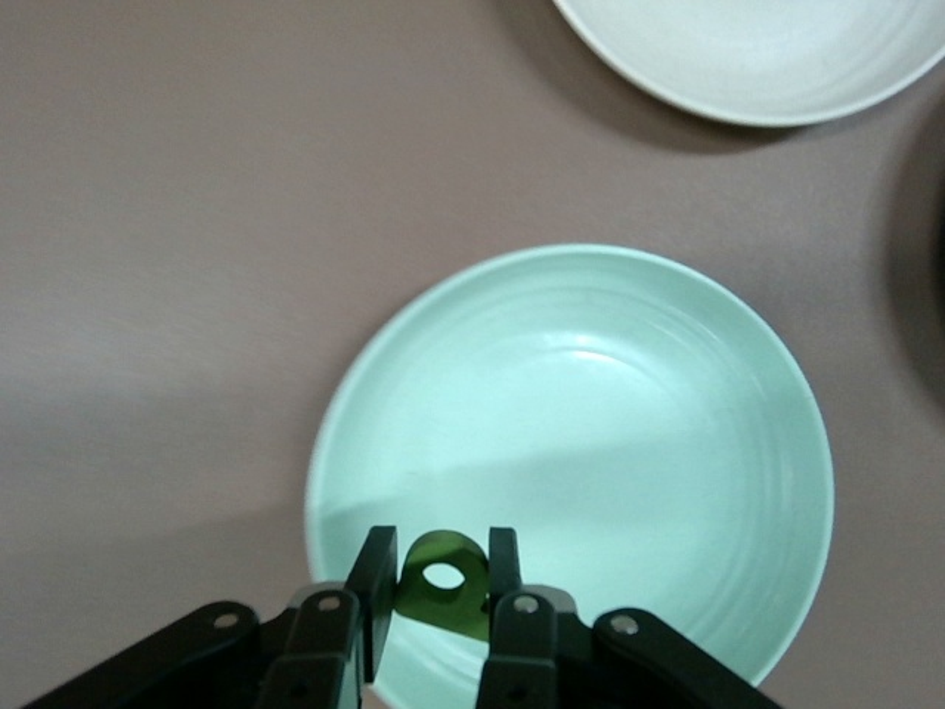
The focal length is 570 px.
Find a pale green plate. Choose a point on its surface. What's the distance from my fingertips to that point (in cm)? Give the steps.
Where the fingertips would meet: at (441, 577), depth ≈ 16.4 cm
Pale green plate: at (585, 398), depth ≈ 23.3 cm
Ahead = object depth - fingertip depth = 23.3 - 16.4 = 6.9 cm
Right of the fingertips ≈ 5.4 cm
Down from the fingertips ≈ -4.7 cm
Total distance = √(ahead² + right² + down²) = √(6.9² + 5.4² + (-4.7)²) = 9.9 cm
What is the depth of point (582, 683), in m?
0.11
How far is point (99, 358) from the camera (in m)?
0.22
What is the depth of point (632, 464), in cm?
23.5
